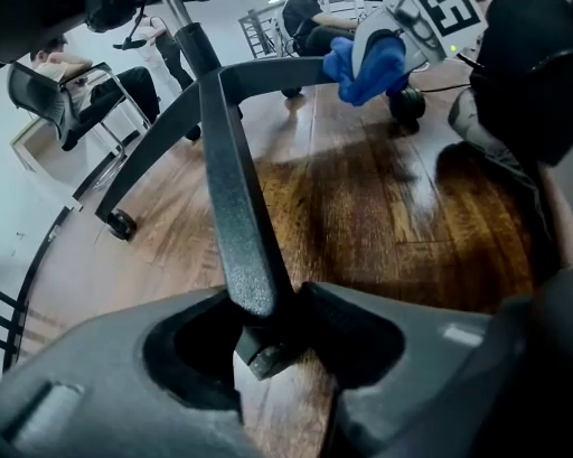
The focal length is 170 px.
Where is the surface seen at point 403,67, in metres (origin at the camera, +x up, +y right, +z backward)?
(0.188, 0.148, -0.126)

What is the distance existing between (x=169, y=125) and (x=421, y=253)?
1.060 ft

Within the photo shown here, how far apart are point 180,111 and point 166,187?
264 millimetres

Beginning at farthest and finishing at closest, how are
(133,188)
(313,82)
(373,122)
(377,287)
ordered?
(133,188), (373,122), (313,82), (377,287)

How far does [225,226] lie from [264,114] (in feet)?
1.535

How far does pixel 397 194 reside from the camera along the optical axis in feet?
0.588

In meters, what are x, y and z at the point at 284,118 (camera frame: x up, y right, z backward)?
(0.278, -0.001, -0.368)

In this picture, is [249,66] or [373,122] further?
[373,122]

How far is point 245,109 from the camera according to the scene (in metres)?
0.507

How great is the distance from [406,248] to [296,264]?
0.366 ft

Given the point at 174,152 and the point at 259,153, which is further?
the point at 174,152

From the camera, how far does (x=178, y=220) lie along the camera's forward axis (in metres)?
0.268

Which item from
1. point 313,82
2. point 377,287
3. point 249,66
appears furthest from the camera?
point 313,82

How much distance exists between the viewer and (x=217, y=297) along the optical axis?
7.8cm

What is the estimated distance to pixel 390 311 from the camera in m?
0.061

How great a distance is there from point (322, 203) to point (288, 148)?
15.1 cm

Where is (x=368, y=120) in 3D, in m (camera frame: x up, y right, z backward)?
(0.206, 0.165, -0.270)

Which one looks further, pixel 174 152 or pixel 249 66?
pixel 174 152

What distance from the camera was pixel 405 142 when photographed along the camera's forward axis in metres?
0.215

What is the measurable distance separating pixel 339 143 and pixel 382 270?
21.2cm

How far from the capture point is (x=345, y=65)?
0.169 meters

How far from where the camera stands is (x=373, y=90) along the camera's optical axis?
16.9 cm

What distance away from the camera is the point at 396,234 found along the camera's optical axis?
0.519ft
